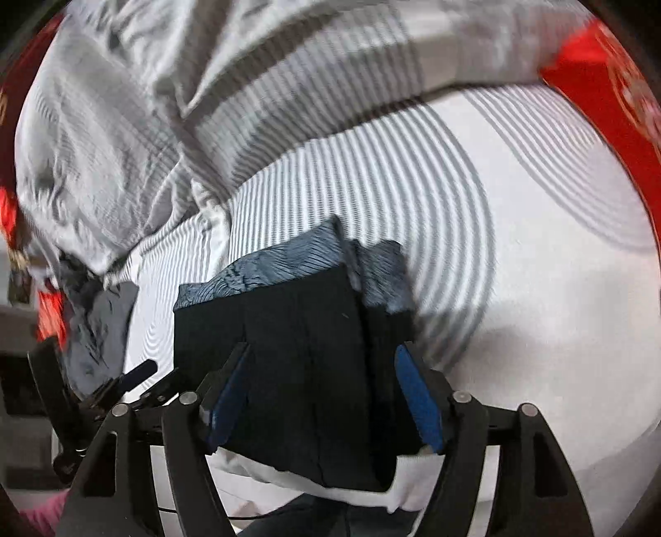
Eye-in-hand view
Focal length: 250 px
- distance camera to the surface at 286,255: 197 millimeters.
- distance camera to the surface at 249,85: 237 millimeters.
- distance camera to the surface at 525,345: 161 millimeters.
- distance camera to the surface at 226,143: 322 millimeters.
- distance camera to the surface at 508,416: 63 millimeters.
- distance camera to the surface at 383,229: 253 millimeters.
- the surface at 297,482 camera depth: 260 millimeters.
